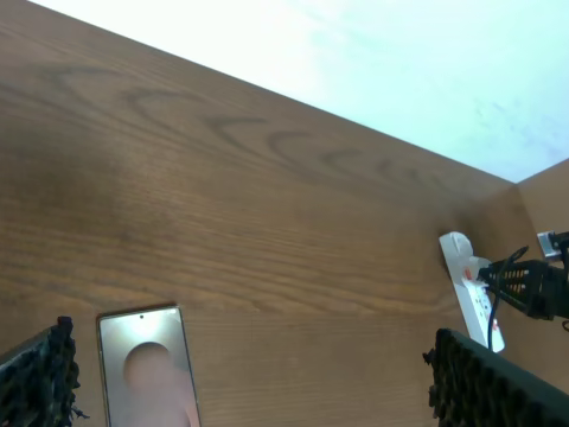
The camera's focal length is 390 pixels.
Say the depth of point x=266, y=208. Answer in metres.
0.51 m.

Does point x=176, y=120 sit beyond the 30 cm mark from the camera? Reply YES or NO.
YES.

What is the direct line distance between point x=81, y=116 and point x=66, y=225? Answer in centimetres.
13 cm.

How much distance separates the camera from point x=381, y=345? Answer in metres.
0.53 m.

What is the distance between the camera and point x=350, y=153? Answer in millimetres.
682 mm.

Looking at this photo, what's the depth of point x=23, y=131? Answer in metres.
0.37 m.

